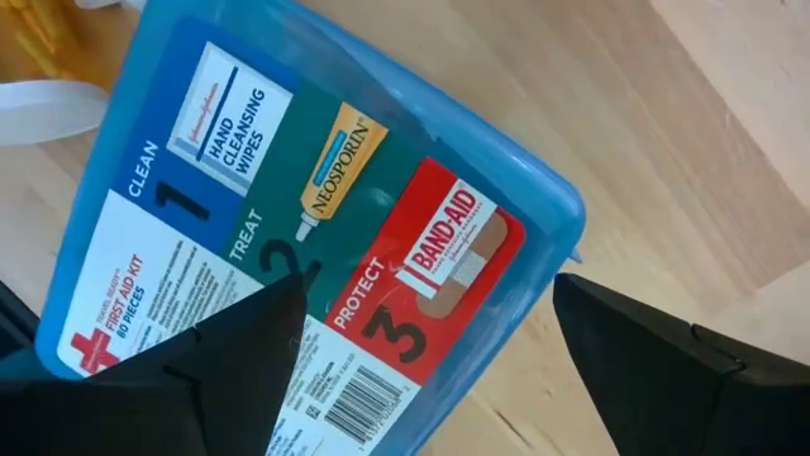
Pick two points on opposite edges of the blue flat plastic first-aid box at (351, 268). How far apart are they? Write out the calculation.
Real span ≈ 13.7 cm
Edges: (88, 163), (511, 333)
Apparent span = √((511 - 88)² + (333 - 163)²) = 456 px
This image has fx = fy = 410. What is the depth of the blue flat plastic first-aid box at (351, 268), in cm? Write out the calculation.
Distance = focal length · real span / apparent span = 410 · 13.7 / 456 = 12.3 cm
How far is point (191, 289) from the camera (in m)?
0.129
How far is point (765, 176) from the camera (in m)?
0.134
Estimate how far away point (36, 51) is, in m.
0.155
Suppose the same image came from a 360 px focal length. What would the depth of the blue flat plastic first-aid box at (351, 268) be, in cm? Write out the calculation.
Distance = focal length · real span / apparent span = 360 · 13.7 / 456 = 10.8 cm
